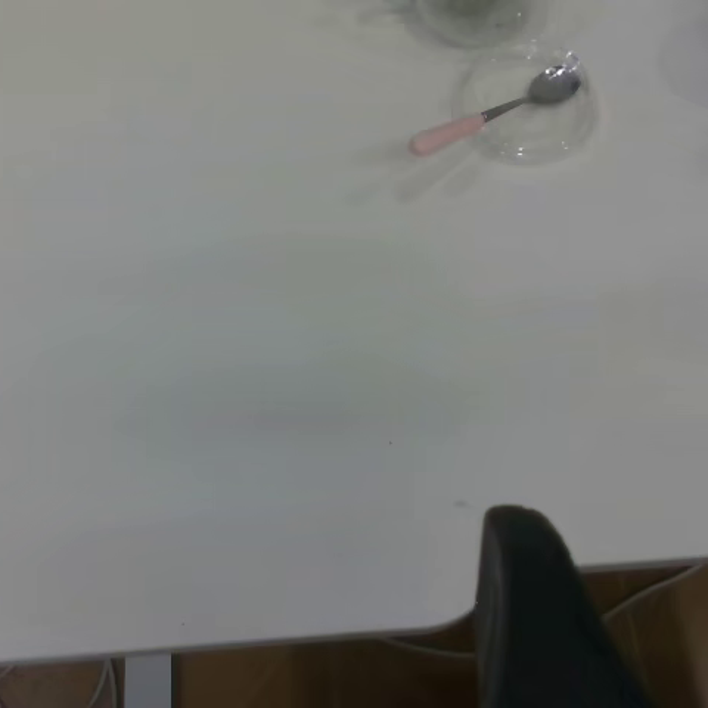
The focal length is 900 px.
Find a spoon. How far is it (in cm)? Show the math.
Location: (556, 84)
Endpoints: (416, 155), (577, 74)
Size in pixels = √((577 - 416)² + (155 - 74)²) = 180 px
True size ≈ 12.3 cm
Distance from the camera = focal length · true size / size in pixels = 900 · 12.3 / 180 = 61.5 cm
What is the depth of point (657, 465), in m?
0.49
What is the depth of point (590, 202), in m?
0.56
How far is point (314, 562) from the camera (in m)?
0.47
